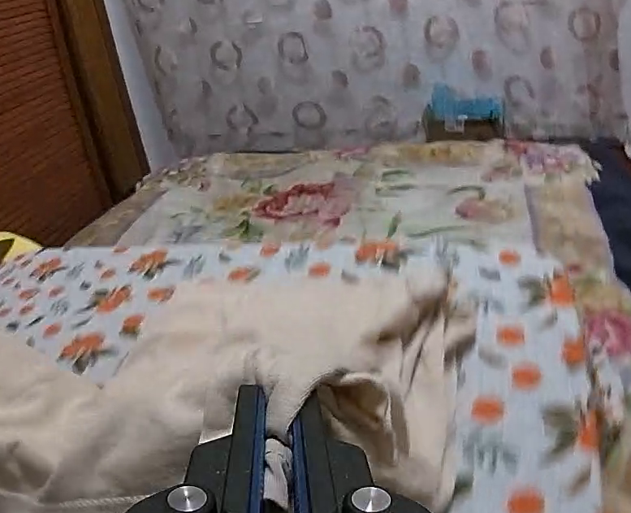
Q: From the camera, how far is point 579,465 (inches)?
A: Approx. 9.3 inches.
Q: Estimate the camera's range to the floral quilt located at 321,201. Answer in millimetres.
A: Approx. 1276 millimetres.
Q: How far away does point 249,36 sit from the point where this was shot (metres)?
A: Approx. 2.066 metres.
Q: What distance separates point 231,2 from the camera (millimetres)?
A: Approx. 1996 millimetres.
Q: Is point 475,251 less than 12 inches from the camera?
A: No.
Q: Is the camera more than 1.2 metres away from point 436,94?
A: Yes.
